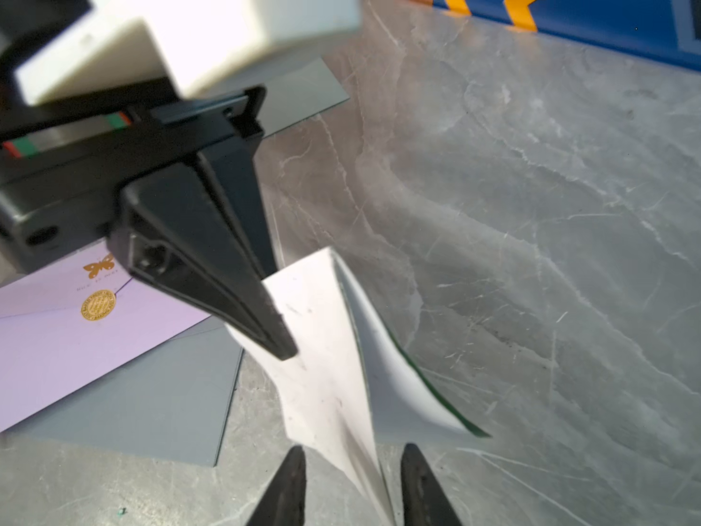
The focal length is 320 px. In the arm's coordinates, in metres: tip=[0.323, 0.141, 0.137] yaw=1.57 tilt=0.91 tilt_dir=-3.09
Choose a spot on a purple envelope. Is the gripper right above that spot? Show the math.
Purple envelope: pixel (28, 350)
Going straight down, the gripper lands at: (367, 452)
Error right in the image ≈ -0.249 m
Error up in the image ≈ 0.060 m
Image right, in the arm's axes = (cos(yaw), sin(yaw)) = (cos(1.57), sin(1.57)) = (0.001, 1.000)
Image up, in the arm's axes = (-sin(yaw), cos(yaw)) = (-1.000, 0.001)
Move = error right · image right + error up · image up = -0.249 · (0.001, 1.000) + 0.060 · (-1.000, 0.001) = (-0.060, -0.249) m
Goal = tip + move = (0.323, 0.141) + (-0.060, -0.249) = (0.263, -0.108) m
Length of the move = √((-0.060)² + (-0.249)²) = 0.256 m
Lined up (within 0.02 m)? 0.256 ≥ 0.02, so no
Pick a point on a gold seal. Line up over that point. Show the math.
Gold seal: pixel (98, 304)
Going straight down, the gripper lands at: (367, 452)
Error right in the image ≈ -0.210 m
Error up in the image ≈ 0.095 m
Image right, in the arm's axes = (cos(yaw), sin(yaw)) = (cos(1.57), sin(1.57)) = (0.001, 1.000)
Image up, in the arm's axes = (-sin(yaw), cos(yaw)) = (-1.000, 0.001)
Move = error right · image right + error up · image up = -0.210 · (0.001, 1.000) + 0.095 · (-1.000, 0.001) = (-0.095, -0.210) m
Goal = tip + move = (0.323, 0.141) + (-0.095, -0.210) = (0.228, -0.069) m
Length of the move = √((-0.095)² + (-0.210)²) = 0.230 m
Lined up already (within 0.02 m)? 0.230 ≥ 0.02, so no
